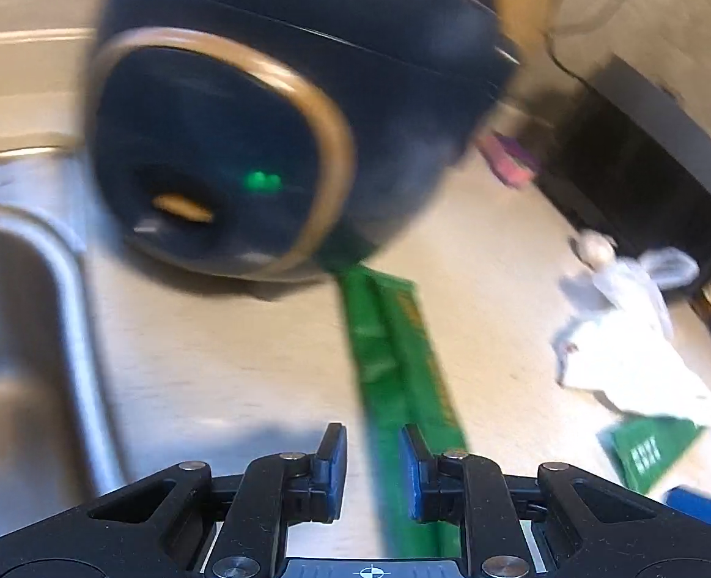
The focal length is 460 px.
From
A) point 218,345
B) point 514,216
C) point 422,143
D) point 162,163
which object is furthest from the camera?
point 514,216

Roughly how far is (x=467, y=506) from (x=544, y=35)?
49.9 cm

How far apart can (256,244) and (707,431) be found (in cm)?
49.4

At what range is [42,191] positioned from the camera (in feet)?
0.874

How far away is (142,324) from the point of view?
21.3cm

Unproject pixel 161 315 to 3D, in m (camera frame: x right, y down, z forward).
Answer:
(-0.101, 0.012, 0.223)

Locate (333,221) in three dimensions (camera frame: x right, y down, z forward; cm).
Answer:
(-0.9, -2.8, 18.8)

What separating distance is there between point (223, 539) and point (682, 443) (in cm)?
41.8

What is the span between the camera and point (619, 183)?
50.1 cm

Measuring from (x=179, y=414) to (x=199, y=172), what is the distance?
0.348 ft

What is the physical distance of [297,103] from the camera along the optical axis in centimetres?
14.5

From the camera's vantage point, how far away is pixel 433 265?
0.353 metres

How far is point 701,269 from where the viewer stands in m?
0.463

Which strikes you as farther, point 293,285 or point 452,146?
point 293,285

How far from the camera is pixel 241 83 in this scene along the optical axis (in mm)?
139

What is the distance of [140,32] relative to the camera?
0.134 metres

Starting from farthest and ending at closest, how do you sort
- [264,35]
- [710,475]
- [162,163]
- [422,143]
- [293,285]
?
1. [710,475]
2. [293,285]
3. [422,143]
4. [162,163]
5. [264,35]

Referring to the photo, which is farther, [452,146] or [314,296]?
[314,296]

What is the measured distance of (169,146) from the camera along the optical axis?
0.507ft

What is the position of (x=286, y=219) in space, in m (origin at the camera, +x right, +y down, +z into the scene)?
(-0.027, -0.027, 0.176)

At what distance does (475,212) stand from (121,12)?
0.383 m

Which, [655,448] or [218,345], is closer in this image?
[218,345]

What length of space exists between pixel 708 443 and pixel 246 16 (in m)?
0.537
